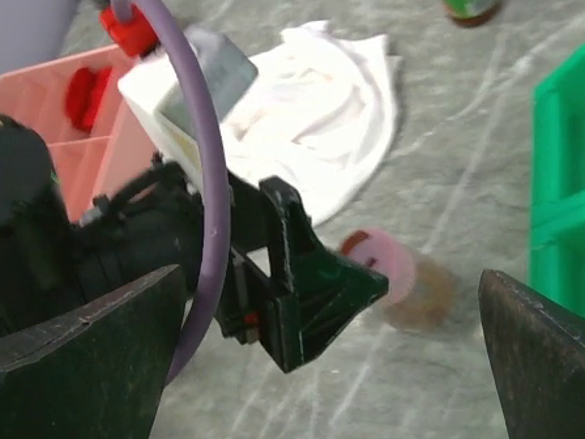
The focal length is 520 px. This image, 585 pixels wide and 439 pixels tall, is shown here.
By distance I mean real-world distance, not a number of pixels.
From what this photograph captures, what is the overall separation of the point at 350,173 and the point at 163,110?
290 millimetres

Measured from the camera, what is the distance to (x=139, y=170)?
59.8 centimetres

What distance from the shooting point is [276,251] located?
0.241 metres

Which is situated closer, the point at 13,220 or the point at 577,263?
the point at 13,220

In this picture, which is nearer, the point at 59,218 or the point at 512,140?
the point at 59,218

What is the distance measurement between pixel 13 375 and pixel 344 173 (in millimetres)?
423

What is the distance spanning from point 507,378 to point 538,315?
26mm

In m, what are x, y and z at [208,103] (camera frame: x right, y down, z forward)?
(-0.024, -0.033, 0.152)

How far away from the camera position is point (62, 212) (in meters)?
0.205

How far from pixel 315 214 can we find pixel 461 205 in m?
0.138

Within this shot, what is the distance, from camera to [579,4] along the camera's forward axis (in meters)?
0.428

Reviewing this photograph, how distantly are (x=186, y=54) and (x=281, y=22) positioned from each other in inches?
19.93

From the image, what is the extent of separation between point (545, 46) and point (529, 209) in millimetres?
156

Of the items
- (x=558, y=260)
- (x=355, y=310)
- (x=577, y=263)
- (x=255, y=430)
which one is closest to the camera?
(x=355, y=310)

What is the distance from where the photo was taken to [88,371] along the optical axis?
0.101 meters

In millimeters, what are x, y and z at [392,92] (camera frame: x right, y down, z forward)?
(95, -121, 481)

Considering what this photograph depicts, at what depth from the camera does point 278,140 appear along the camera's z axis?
1.724 feet

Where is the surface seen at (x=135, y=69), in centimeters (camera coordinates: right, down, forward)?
(-6.7, -6.4, 22.7)

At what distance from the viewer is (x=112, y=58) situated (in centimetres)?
64.7

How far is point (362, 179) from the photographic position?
47.5cm

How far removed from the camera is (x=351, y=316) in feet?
0.961

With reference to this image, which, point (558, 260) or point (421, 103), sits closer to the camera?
point (558, 260)

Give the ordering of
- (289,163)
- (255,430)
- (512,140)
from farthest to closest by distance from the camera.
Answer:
(289,163) → (255,430) → (512,140)
